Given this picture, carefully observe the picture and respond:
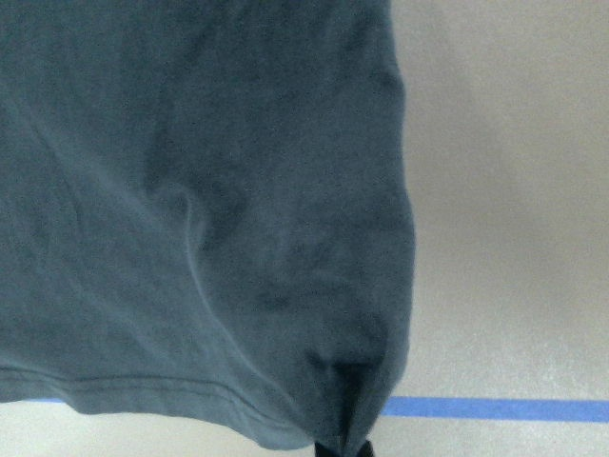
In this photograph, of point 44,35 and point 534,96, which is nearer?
point 534,96

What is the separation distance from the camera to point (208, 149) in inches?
7.01

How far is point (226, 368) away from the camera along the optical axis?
0.200 meters

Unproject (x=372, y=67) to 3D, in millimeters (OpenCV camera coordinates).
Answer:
(24, -56, 155)

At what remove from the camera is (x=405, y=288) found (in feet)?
0.533

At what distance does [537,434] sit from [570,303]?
6.0 cm

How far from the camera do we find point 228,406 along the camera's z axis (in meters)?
0.208

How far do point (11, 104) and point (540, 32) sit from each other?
0.703 ft

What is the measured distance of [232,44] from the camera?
0.547ft

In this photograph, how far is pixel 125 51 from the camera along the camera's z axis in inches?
7.03

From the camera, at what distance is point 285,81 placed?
0.540ft

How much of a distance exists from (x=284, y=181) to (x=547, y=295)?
10.8 cm

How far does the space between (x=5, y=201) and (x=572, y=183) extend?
0.814 feet

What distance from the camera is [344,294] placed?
16.1cm

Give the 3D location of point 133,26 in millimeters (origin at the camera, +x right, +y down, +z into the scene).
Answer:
(-68, -80, 175)

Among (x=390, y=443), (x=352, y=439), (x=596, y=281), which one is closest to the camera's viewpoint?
(x=352, y=439)

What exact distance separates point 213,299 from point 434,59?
12.2 cm

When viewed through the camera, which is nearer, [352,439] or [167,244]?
[352,439]

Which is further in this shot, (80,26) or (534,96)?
(80,26)

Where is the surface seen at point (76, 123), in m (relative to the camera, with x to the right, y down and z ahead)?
(-0.098, -0.045, 0.189)

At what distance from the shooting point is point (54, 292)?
0.732 ft

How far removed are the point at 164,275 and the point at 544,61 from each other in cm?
17.2

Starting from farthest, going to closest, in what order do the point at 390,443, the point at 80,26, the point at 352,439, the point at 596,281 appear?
the point at 390,443, the point at 80,26, the point at 596,281, the point at 352,439
